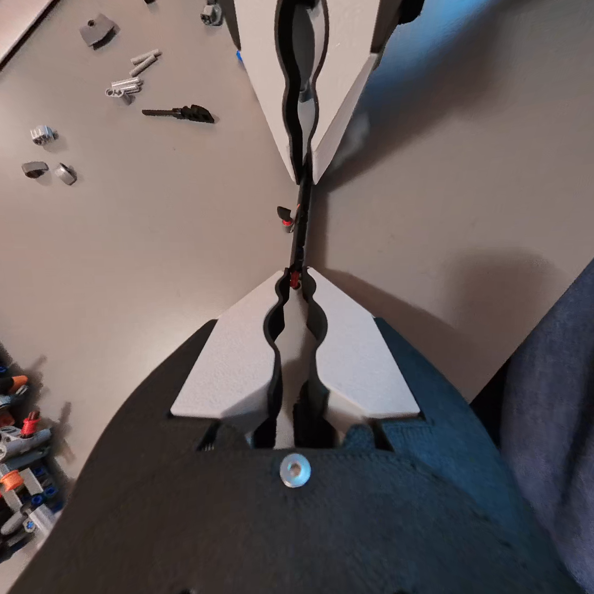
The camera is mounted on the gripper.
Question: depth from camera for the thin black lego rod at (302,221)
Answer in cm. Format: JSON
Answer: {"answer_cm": 15.2}

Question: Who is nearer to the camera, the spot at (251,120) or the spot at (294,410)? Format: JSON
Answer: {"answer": "spot at (294,410)"}

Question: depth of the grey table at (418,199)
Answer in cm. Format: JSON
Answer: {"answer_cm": 16.2}

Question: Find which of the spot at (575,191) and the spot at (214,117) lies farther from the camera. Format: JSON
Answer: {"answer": "spot at (214,117)"}

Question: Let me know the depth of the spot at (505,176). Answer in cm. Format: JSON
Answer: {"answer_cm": 15.8}

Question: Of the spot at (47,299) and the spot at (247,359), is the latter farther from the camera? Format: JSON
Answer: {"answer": false}

